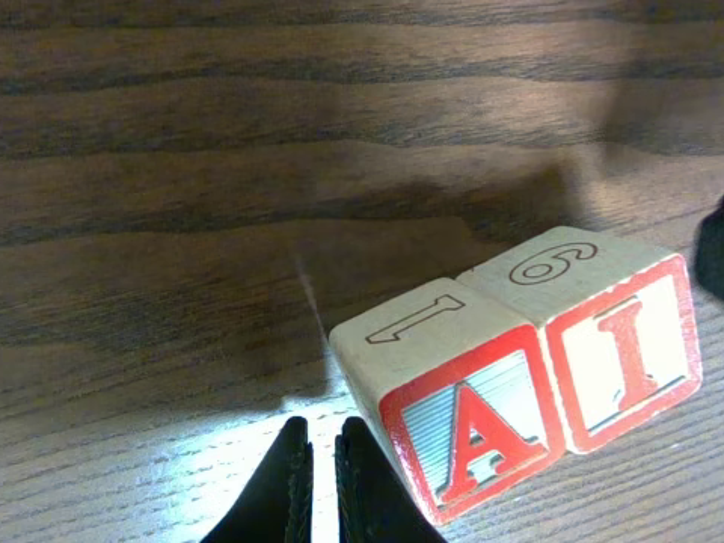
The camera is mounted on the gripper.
Operator: Which sits closer to the camera, the spot at (100, 127) or the spot at (589, 50), in this frame?
Robot: the spot at (100, 127)
Operator: Which sits closer to the camera, the spot at (201, 184) or the spot at (558, 481), in this frame?
Robot: the spot at (201, 184)
Operator: What's the camera's distance to the spot at (74, 162)?
Robot: 8.0cm
Operator: What's the depth to the spot at (466, 328)?
Robot: 8.5cm
Operator: The spot at (213, 172) closer than 4cm to the lens?
Robot: nope
